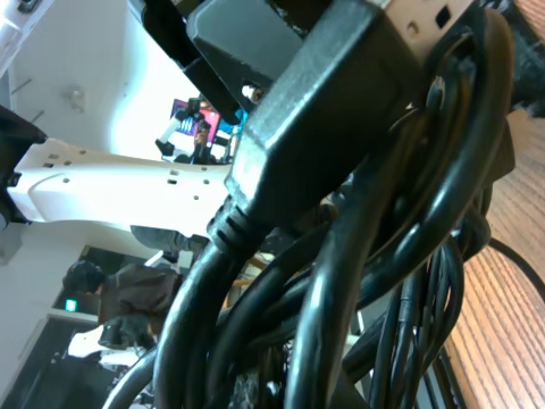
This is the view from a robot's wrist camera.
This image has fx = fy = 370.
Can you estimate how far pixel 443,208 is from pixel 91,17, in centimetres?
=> Roughly 463.5 centimetres
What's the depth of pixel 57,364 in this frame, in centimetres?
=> Roughly 388.8 centimetres
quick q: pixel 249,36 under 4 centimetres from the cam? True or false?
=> False
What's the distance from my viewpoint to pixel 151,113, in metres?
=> Roughly 4.150 metres
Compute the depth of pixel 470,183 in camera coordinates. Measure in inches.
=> Roughly 3.0 inches
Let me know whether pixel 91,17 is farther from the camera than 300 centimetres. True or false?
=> True
